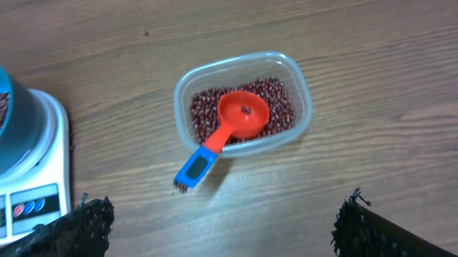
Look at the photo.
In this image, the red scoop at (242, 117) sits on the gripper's right.
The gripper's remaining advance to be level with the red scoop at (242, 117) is 8.6 in.
